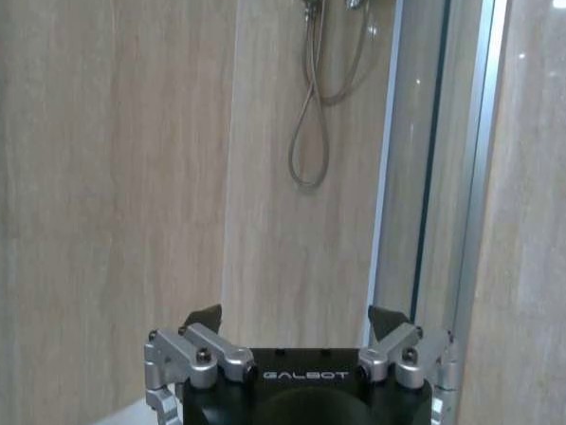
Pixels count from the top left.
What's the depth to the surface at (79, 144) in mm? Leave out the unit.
831

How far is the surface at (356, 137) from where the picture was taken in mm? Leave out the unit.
892

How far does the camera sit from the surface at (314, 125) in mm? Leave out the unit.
976

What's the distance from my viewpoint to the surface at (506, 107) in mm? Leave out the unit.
657

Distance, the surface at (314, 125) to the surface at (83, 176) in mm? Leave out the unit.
675

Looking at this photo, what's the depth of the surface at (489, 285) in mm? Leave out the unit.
694

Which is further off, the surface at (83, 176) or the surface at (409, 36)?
surface at (83, 176)

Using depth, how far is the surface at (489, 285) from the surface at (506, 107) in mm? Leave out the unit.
291

